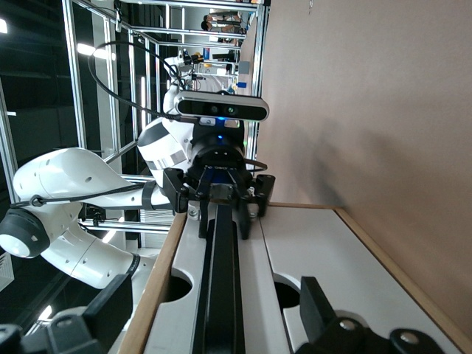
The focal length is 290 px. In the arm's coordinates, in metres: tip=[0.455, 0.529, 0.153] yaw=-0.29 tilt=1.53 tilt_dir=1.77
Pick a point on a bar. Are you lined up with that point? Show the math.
Bar: pixel (223, 288)
Where the gripper would land if lowered vertically: (219, 282)
Error right in the picture ≈ -0.004 m
Error up in the picture ≈ -0.002 m
Picture right, in the arm's axes = (cos(yaw), sin(yaw)) = (cos(-0.29), sin(-0.29)) = (0.958, -0.286)
Picture up, in the arm's axes = (-sin(yaw), cos(yaw)) = (0.286, 0.958)
Move = error right × picture right + error up × picture up = -0.004 × (0.958, -0.286) + (-0.002) × (0.286, 0.958) = (-0.004, -0.001) m
Target = tip + move = (0.455, 0.529) + (-0.004, -0.001) = (0.451, 0.528) m
Length of the move = √((-0.004)² + (-0.001)²) = 0.004 m
Lined up (within 0.02 m)? 0.004 < 0.02, so yes
